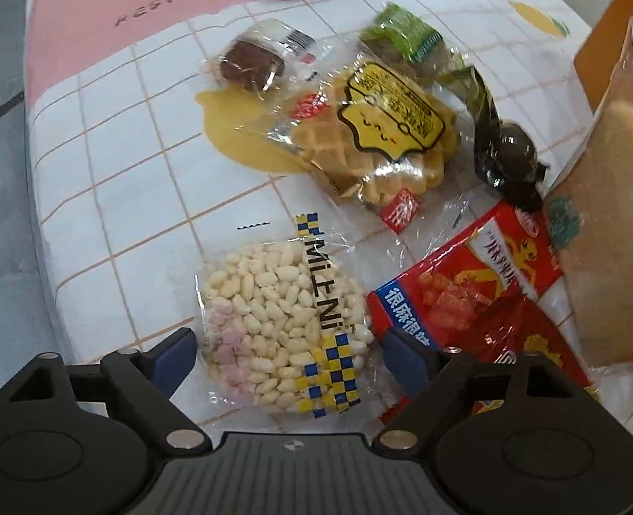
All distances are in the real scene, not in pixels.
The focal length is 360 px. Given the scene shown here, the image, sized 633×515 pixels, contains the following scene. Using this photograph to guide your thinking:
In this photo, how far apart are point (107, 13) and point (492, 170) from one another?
0.339 m

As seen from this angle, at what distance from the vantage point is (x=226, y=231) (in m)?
0.189

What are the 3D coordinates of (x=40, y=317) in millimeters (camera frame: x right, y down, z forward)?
(-644, 148, 663)

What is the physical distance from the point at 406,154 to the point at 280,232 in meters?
0.079

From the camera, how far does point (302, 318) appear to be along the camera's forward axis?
15.7 centimetres

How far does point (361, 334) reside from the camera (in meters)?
0.161

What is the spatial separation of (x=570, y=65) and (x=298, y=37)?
28.0 centimetres

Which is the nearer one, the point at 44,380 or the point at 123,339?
the point at 44,380

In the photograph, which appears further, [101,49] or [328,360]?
[101,49]

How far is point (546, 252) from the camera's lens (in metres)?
0.183

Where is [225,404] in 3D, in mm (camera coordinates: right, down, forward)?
(-44, 72, 164)

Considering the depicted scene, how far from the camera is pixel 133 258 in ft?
0.598

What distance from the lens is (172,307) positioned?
17.8cm

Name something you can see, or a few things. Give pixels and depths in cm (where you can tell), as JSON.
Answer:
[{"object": "green crinkled packet", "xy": [403, 31], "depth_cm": 21.1}, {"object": "glossy red foil pouch", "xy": [476, 297]}, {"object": "yellow label", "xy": [384, 136], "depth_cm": 18.4}]

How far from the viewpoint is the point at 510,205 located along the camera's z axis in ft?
0.613

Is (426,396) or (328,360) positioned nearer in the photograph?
(426,396)

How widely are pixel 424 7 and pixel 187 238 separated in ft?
0.917

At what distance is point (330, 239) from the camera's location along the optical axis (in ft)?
0.618
